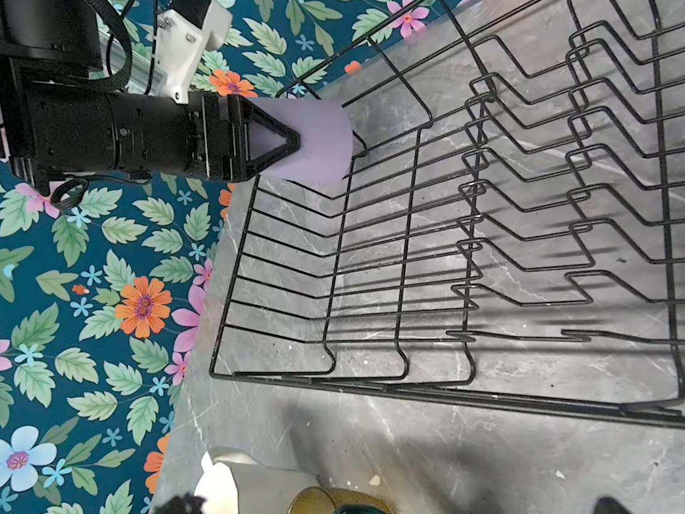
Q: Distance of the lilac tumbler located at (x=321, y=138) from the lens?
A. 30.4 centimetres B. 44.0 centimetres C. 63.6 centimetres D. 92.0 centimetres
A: B
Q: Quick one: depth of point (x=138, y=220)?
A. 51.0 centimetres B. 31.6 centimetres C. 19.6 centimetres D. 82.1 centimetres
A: D
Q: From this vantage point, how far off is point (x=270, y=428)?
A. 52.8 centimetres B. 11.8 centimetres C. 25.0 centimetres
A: A
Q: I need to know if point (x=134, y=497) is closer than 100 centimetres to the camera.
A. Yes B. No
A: A
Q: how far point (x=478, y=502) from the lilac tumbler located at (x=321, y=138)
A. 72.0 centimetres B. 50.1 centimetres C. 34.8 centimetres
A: C
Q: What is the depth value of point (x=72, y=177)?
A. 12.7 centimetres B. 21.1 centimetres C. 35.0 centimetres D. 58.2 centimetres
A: C
